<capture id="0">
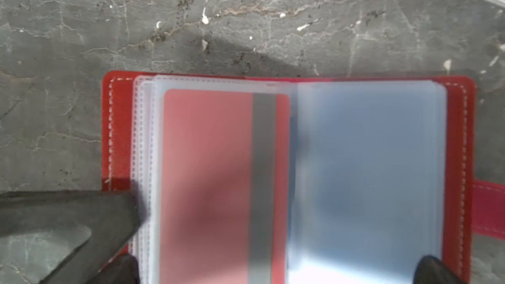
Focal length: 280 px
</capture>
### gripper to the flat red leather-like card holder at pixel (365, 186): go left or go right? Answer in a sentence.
The lateral correction needed for the flat red leather-like card holder at pixel (365, 186) is to the right.

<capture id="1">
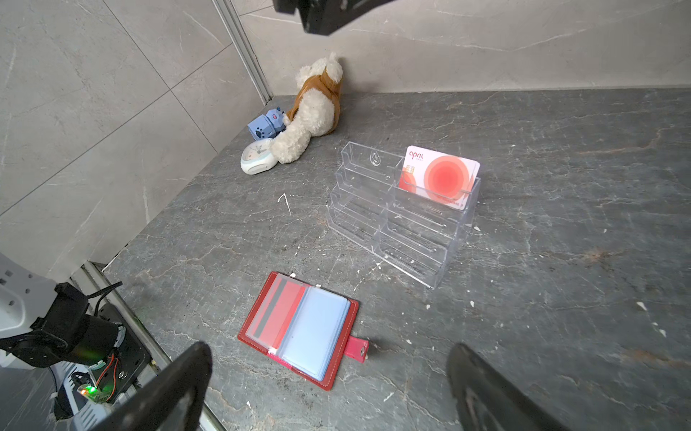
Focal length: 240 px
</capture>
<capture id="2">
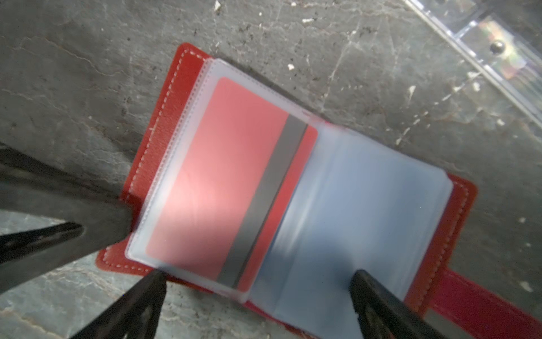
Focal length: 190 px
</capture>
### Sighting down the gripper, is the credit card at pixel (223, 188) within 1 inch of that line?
No.

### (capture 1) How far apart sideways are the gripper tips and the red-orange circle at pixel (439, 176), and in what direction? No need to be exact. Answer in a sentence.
Seen from the wrist camera, the red-orange circle at pixel (439, 176) is offset from the fingertips by 5 inches to the right.

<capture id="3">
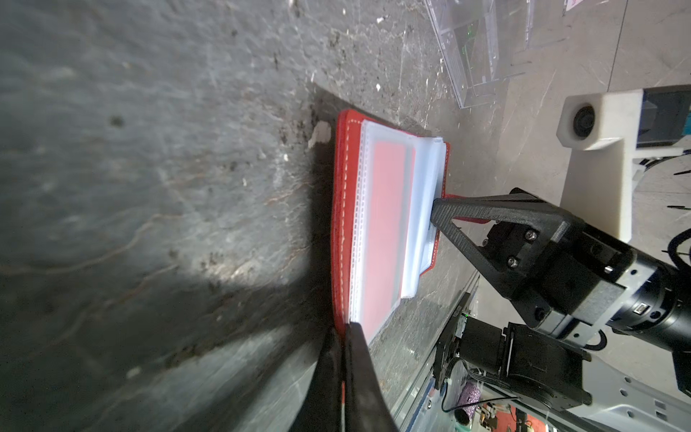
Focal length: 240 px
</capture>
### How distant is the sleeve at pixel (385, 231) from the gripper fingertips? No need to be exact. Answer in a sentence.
Right now, the sleeve at pixel (385, 231) is 2 inches from the gripper tips.

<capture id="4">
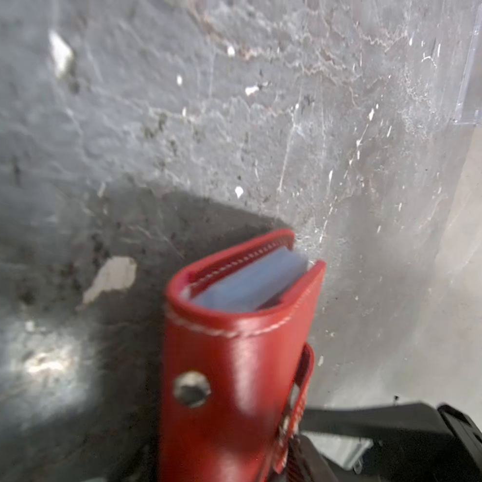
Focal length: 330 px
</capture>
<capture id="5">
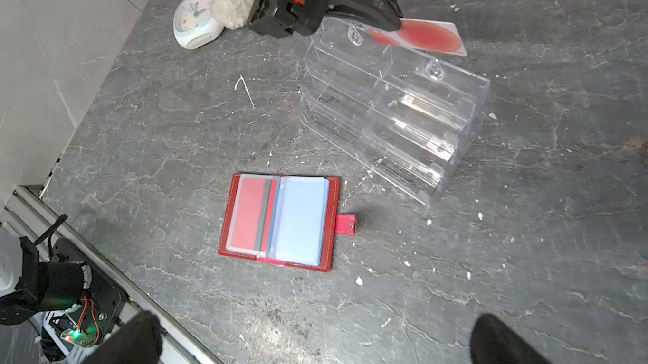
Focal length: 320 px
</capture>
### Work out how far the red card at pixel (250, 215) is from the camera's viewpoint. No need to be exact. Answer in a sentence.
The camera is separated from the red card at pixel (250, 215) by 17 inches.

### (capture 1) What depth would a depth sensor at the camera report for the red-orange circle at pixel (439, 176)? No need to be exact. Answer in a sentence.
Looking through the camera, the red-orange circle at pixel (439, 176) is about 12 inches away.

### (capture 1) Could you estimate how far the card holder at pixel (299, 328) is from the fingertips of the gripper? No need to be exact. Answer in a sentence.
The gap from the gripper tips to the card holder at pixel (299, 328) is around 10 inches.

